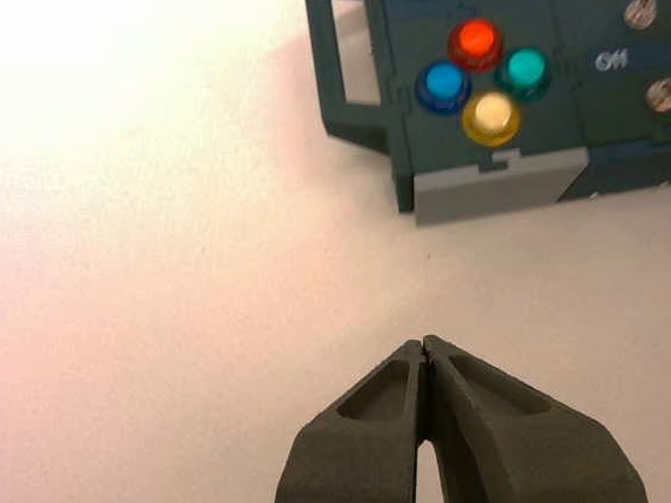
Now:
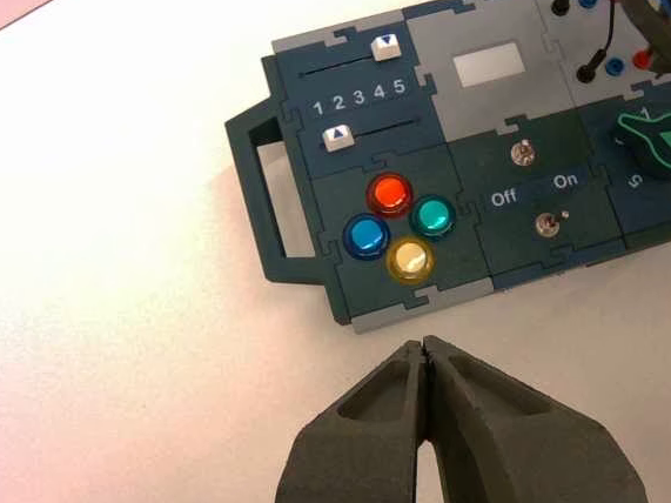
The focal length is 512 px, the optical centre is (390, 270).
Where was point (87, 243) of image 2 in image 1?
[141, 103]
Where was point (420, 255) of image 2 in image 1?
[503, 114]
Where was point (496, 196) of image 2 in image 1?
[602, 58]
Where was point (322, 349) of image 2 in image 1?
[373, 241]
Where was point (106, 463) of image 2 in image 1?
[125, 333]
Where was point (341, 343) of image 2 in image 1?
[397, 240]
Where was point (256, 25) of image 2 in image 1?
out of view
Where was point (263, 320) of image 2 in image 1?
[313, 202]
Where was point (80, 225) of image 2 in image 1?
[137, 84]
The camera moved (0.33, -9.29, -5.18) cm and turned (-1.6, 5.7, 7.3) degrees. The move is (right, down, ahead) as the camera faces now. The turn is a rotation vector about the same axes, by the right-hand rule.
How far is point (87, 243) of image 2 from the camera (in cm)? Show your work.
Same point in image 1: (141, 103)
Lens distortion: small
Corrected for the turn = (141, 103) rotated by (1.6, -5.7, -7.3) degrees = (50, 115)
Shift in y = 115 - 243 = -128 px
Pixels from centre = 115 - 270 = -155 px
Depth = (focal length · move down - pixels from centre · move ahead) / shift = (512 · (-9.29) - (-155) · (-5.18)) / (-128) = (-4756.48 - 802.9) / (-128) = -5559.38 / (-128) = 43.4 cm
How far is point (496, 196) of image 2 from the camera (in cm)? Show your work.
Same point in image 1: (602, 58)
Lens distortion: small
Corrected for the turn = (602, 58) rotated by (1.6, -5.7, -7.3) degrees = (518, 27)
Shift in y = 27 - 196 = -169 px
Pixels from centre = 27 - 270 = -243 px
Depth = (focal length · move down - pixels from centre · move ahead) / shift = (512 · (-9.29) - (-243) · (-5.18)) / (-169) = (-4756.48 - 1258.74) / (-169) = -6015.22 / (-169) = 35.6 cm
